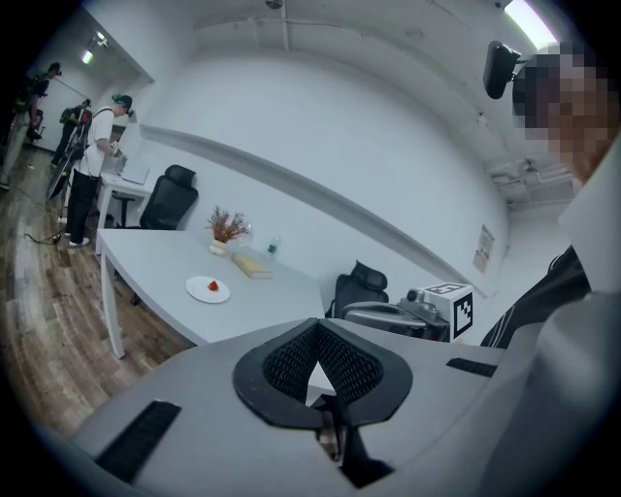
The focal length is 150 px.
Query: Is the strawberry near <213, 284> or the point at <217, 192> the nearer one?
[a] the strawberry near <213, 284> [b] the point at <217, 192>
Result: [a]
Query: What is the depth value of the point at <308, 210>?
[a] 123.0 centimetres [b] 188.8 centimetres [c] 289.9 centimetres [d] 80.1 centimetres
Result: [a]
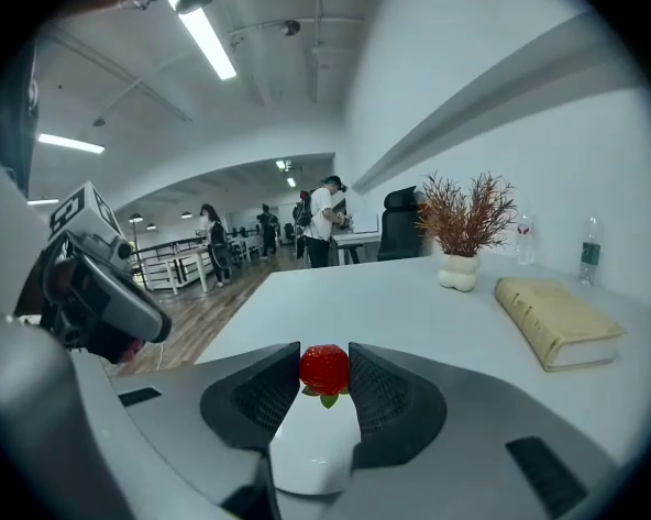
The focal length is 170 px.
Query: Is the point at <296, 115> or the red strawberry near <326, 368> the nearer one?
[a] the red strawberry near <326, 368> [b] the point at <296, 115>
Result: [a]
Query: What is the depth value of the point at <316, 419>?
[a] 18.9 centimetres [b] 3.6 centimetres [c] 6.2 centimetres [d] 10.9 centimetres
Result: [d]
